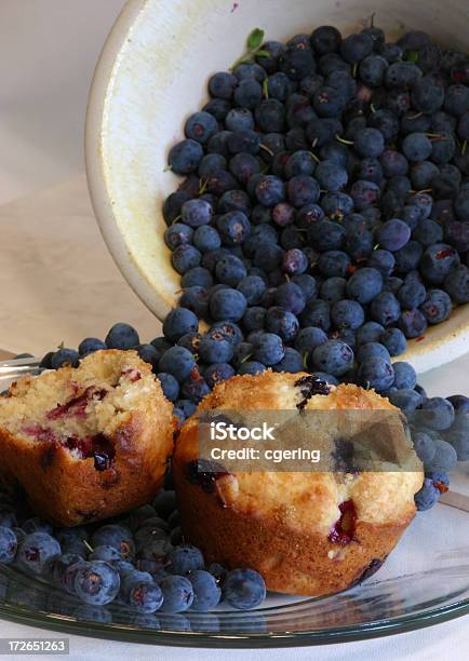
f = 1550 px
Question: How far from the camera would you say the muffin top at (305, 487) is? Round it. Answer in a sentence.
Answer: The muffin top at (305, 487) sits about 0.44 m away.

Question: Which has the lower depth value, pixel (388, 300) or pixel (334, 539)? Tell me briefly.
Answer: Going with pixel (334, 539).

Question: does the camera sit more than 0.8 m from the blueberry at (96, 582)
Write 1 for yes and 0 for no.
Answer: 0

Question: camera to the baked good at (294, 504) distance pls
Round it. Tell me briefly.
Answer: Looks like 0.44 m.

Question: How far from the blueberry at (96, 582) is the baked good at (294, 504)? Round it. Tell me briefly.
Answer: Close to 0.06 m.

Question: Estimate the camera's range to pixel (375, 455). Round it. Tell me briefly.
Answer: 0.46 m.

Question: how far away is pixel (66, 511) from the camera in this shot
Round it. Tell me briefly.
Answer: Maybe 0.46 m.

